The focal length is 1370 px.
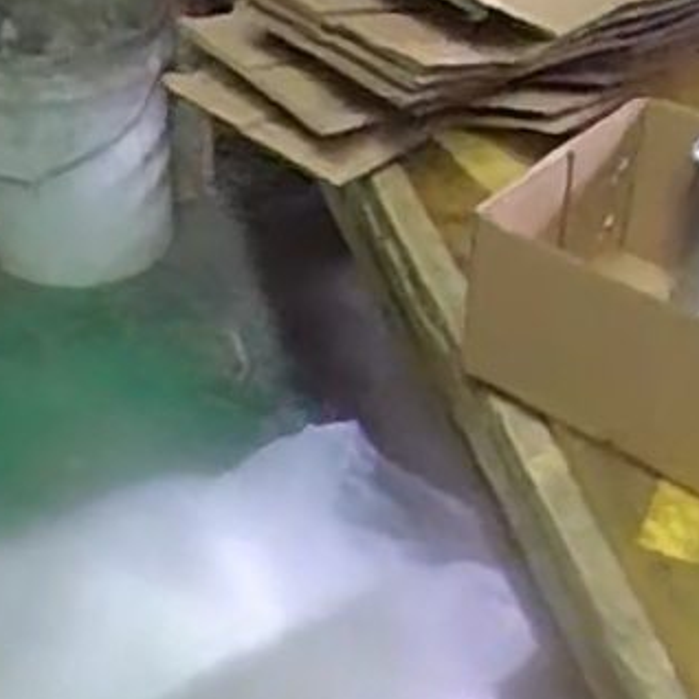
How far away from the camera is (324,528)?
1.543 meters

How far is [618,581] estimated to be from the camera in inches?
22.91

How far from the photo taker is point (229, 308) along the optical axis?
2.180 meters

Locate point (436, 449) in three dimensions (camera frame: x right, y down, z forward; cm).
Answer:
(11.4, 13.2, 179.6)

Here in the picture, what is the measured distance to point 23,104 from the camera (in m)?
1.953

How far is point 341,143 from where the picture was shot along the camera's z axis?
0.846 metres

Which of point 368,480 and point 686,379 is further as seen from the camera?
point 368,480

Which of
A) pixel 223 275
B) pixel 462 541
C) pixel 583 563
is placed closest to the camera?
pixel 583 563

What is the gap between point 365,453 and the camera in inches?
61.72

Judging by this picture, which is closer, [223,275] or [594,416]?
[594,416]

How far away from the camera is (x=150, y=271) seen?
7.273 feet

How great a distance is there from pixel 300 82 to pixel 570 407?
0.323 meters

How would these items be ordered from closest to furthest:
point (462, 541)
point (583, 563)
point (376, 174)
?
point (583, 563) < point (376, 174) < point (462, 541)

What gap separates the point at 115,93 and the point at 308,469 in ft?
2.454

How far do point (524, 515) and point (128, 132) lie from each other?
5.017 ft

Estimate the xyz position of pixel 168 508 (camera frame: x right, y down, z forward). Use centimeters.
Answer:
(-20.9, 18.4, 158.7)

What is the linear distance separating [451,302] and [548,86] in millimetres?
182

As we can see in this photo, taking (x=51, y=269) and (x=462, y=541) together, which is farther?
(x=51, y=269)

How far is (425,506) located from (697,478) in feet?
3.093

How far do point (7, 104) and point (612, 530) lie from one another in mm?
1540

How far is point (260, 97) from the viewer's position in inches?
34.05

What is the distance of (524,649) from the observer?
128.4 cm

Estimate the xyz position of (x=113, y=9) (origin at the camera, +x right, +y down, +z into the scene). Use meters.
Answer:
(-0.344, -0.495, 2.075)
